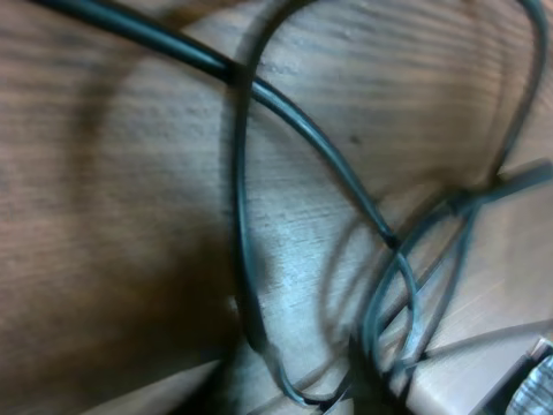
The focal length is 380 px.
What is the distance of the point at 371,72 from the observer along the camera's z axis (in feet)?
0.28

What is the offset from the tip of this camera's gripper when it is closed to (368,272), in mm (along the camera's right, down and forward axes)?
(26, -12, 31)

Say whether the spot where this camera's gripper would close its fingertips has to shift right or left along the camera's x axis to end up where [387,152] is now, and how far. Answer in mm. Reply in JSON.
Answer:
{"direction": "right", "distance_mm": 26}

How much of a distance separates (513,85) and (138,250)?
141 mm

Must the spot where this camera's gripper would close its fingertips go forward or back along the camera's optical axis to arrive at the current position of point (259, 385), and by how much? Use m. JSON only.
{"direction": "forward", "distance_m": 0.021}

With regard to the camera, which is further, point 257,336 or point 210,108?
point 257,336

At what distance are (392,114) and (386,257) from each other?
5.3cm

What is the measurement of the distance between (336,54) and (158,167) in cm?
4.3

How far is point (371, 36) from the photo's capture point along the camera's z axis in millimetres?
82

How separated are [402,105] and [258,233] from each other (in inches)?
2.05

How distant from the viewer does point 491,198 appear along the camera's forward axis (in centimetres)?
16.9

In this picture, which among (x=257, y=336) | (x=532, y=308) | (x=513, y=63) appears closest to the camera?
(x=257, y=336)

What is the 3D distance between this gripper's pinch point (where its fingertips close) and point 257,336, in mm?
14

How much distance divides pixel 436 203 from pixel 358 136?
0.06 meters

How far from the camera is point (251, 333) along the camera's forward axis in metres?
0.10

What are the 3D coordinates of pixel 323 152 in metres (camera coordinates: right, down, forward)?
(0.011, -0.013, 0.088)

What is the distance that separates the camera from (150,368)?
0.09 metres

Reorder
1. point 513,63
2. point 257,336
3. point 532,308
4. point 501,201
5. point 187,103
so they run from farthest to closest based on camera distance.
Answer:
point 532,308, point 501,201, point 513,63, point 257,336, point 187,103

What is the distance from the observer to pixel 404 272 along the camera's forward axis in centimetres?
14.4

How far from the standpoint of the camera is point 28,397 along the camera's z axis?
0.231ft

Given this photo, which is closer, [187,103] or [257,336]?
[187,103]

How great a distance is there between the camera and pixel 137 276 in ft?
0.24

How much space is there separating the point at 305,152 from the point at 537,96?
0.13 m

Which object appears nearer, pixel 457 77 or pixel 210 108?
pixel 210 108

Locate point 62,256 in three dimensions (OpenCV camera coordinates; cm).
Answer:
(-3.5, 0.8, 6.3)

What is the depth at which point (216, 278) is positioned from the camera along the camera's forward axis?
0.09 m

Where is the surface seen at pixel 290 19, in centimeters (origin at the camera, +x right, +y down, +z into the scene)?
(0.3, -3.5, 6.8)
